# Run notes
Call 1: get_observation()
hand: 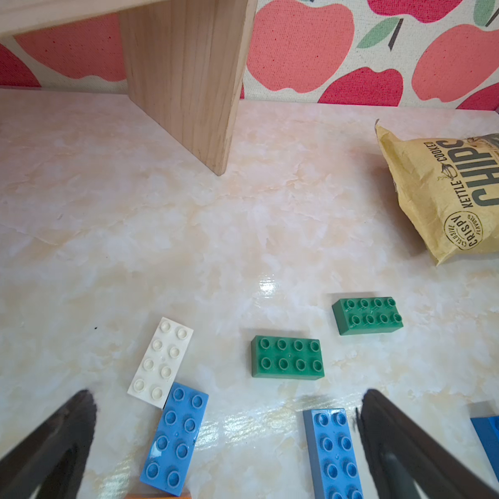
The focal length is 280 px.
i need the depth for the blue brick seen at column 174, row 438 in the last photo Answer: Approximately 21.2 cm.
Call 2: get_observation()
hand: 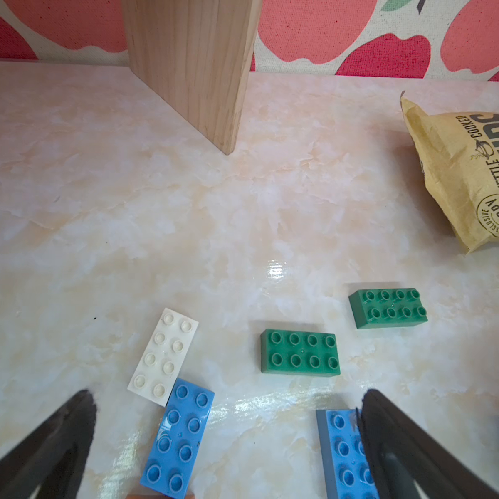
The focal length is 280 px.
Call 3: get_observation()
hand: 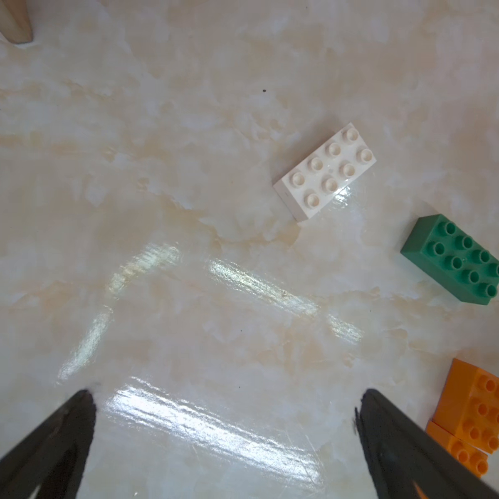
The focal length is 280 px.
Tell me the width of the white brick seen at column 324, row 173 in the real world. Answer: Approximately 2.9 cm.
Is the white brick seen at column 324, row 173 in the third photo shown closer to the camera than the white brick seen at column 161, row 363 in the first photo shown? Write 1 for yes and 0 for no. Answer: 1
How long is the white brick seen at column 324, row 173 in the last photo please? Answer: Approximately 6.7 cm.
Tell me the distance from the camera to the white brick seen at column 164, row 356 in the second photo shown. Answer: Approximately 22.1 cm.
